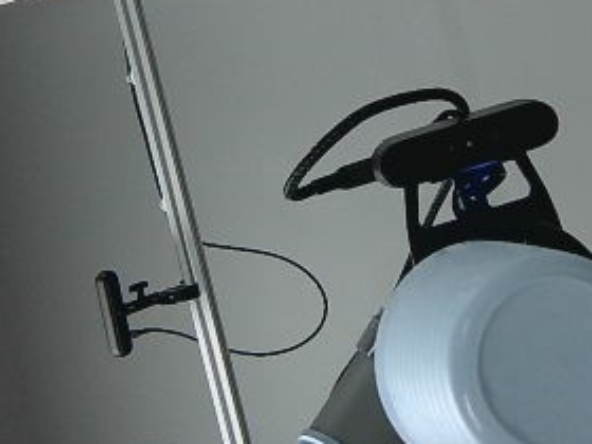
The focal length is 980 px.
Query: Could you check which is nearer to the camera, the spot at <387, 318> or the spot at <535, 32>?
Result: Should be the spot at <387, 318>.
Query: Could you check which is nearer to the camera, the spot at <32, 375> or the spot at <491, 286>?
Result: Should be the spot at <491, 286>.
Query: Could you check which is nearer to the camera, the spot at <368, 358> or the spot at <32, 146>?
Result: Should be the spot at <368, 358>.
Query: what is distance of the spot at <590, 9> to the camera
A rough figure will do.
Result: Estimated at 8 feet.
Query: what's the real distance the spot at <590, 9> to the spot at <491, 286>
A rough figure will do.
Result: I get 7 feet.
